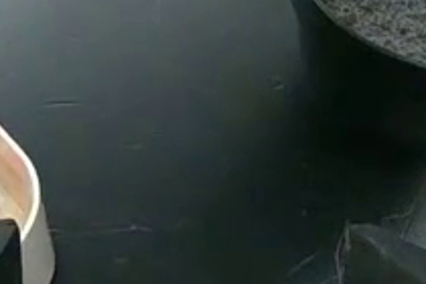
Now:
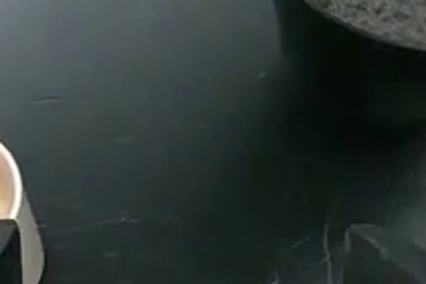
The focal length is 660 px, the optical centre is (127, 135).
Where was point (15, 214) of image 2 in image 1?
[31, 218]
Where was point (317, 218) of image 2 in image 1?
[329, 233]
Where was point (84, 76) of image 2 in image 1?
[100, 80]
